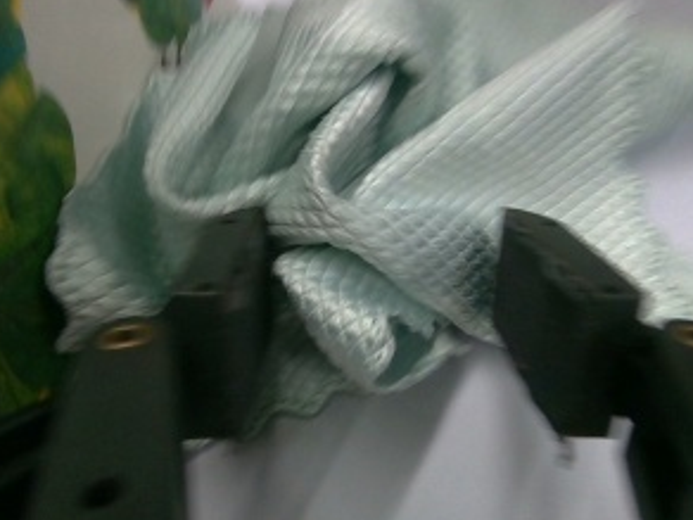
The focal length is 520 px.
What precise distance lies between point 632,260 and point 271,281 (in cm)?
7.9

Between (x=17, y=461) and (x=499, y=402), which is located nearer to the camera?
(x=17, y=461)

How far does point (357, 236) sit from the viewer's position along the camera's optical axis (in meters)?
0.087

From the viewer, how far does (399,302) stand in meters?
0.094

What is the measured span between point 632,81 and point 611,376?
0.066m

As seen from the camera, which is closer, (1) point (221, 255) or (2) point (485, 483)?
(1) point (221, 255)

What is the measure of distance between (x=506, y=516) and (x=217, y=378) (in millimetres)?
66

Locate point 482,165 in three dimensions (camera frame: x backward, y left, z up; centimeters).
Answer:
(-9.9, -2.6, 1.8)

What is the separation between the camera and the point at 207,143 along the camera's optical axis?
0.323ft

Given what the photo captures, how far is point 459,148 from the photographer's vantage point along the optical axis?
0.096m

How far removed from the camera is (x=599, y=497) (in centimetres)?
10.3

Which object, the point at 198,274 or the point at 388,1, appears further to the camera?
the point at 388,1

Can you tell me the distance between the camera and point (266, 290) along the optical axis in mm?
91

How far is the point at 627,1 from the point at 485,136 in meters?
0.150

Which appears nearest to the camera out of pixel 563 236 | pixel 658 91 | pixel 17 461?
pixel 17 461

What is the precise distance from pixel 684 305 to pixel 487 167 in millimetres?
55

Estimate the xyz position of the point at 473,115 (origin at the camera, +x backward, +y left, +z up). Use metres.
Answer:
(-0.096, -0.024, 0.027)

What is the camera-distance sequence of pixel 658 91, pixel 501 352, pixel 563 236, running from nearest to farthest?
1. pixel 563 236
2. pixel 501 352
3. pixel 658 91

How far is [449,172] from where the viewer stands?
0.097 m

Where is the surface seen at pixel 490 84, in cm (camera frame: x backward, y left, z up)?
(-10.0, -2.8, 3.4)

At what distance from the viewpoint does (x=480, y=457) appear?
10.7 centimetres

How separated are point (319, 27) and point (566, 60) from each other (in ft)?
0.159

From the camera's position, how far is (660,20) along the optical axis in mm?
191
